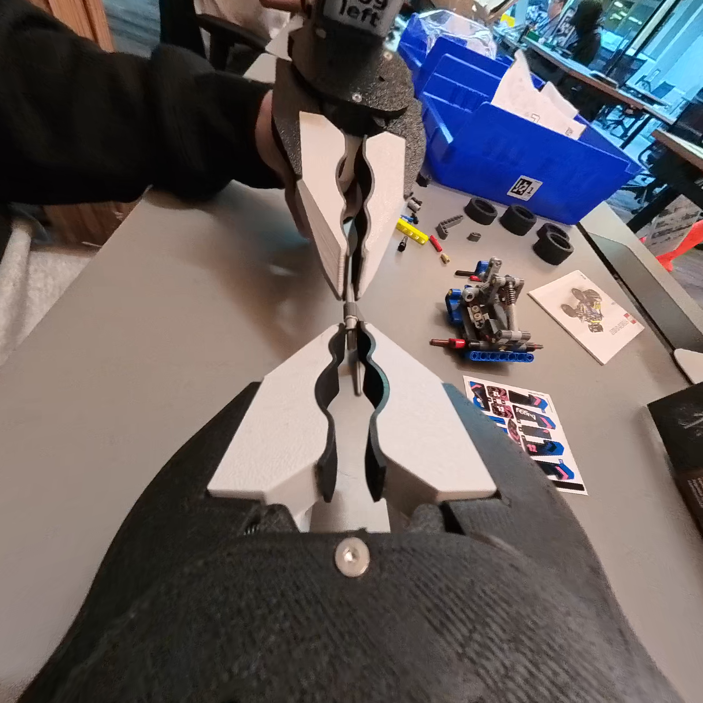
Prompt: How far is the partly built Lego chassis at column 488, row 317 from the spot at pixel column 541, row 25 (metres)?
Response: 5.099m

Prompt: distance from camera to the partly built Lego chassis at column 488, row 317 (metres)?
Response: 0.249m

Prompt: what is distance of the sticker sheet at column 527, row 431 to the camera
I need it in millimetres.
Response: 223mm

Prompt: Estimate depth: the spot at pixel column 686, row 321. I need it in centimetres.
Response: 42.3cm

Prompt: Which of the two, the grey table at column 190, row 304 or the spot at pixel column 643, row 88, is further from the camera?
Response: The spot at pixel column 643, row 88

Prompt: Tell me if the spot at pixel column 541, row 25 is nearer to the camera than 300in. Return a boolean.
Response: True

